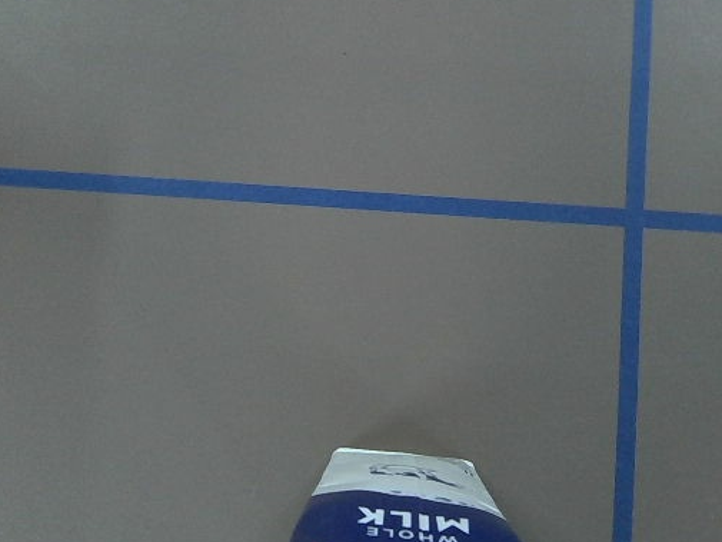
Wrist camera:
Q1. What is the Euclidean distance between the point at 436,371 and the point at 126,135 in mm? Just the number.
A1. 213

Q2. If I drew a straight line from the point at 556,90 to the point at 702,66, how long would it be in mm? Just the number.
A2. 82

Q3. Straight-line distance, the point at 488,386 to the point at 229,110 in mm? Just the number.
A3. 206

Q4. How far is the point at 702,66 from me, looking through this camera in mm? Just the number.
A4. 365

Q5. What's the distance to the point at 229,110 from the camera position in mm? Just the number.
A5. 372

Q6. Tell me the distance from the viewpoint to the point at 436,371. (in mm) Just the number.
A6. 352

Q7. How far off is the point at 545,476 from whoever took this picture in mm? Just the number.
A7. 344

